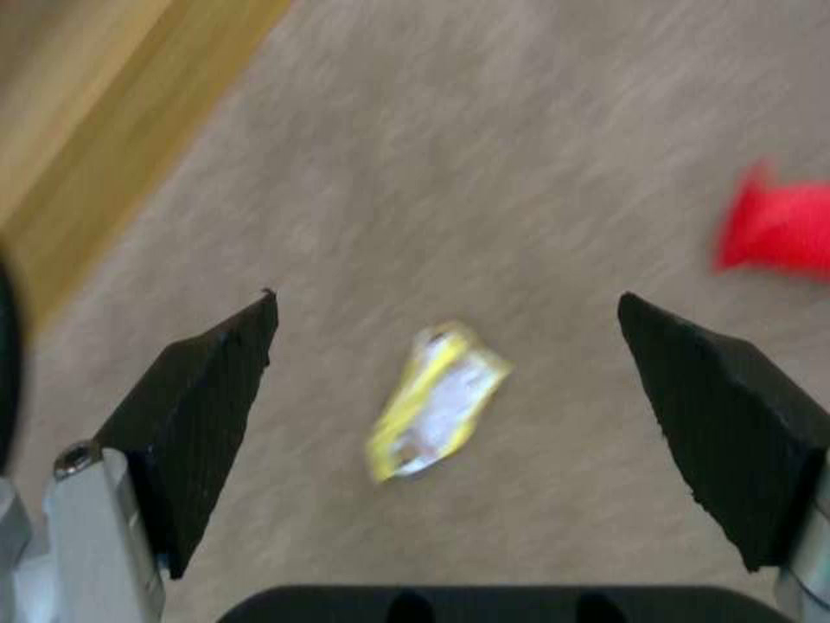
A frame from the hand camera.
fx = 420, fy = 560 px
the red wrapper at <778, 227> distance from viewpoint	26 centimetres
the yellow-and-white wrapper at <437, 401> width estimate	6 centimetres
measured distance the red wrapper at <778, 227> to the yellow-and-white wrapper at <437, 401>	24 centimetres
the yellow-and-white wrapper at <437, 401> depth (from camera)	31 centimetres
